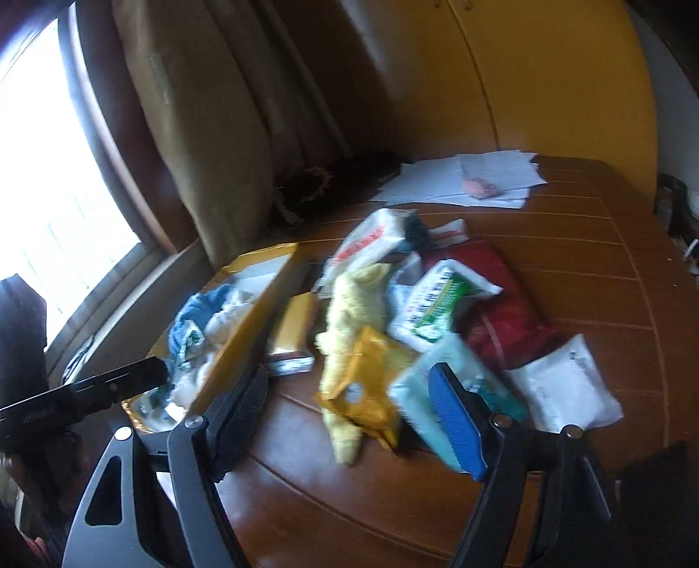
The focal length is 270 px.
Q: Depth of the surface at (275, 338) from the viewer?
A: It's 25.7 cm away.
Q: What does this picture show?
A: A two-fingered gripper reaches toward a pile of colourful packets and cloths on a brown wooden surface, with an open box beside a bright window and some papers behind.
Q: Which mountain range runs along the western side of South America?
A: The Andes run along the western side of South America.
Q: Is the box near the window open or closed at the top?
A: The box near the window is open at the top.
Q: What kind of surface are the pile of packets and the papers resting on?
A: They are resting on a brown wooden surface with thin lines across it.
